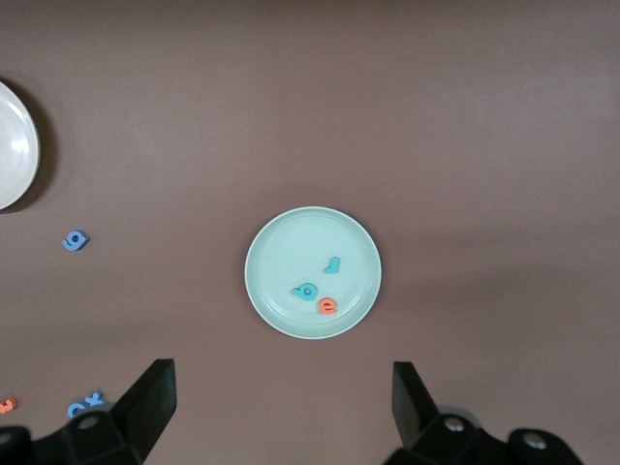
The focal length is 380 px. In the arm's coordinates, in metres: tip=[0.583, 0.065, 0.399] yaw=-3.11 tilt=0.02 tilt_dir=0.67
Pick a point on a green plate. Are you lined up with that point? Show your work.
Green plate: at (313, 256)
Spot straight below the gripper: (307, 239)
Error right in the image ≈ 0.008 m
Error up in the image ≈ -0.024 m
Image right, in the arm's axes = (cos(yaw), sin(yaw)) = (cos(-3.11), sin(-3.11)) = (-1.000, -0.032)
Image up, in the arm's axes = (-sin(yaw), cos(yaw)) = (0.032, -1.000)
Move = error right × image right + error up × image up = 0.008 × (-1.000, -0.032) + (-0.024) × (0.032, -1.000) = (-0.009, 0.024) m
New position = tip + move = (0.583, 0.065) + (-0.009, 0.024) = (0.574, 0.089) m
Length of the move = √((-0.009)² + 0.024²) = 0.026 m
Lined up (within 0.02 m)? 0.026 ≥ 0.02, so no
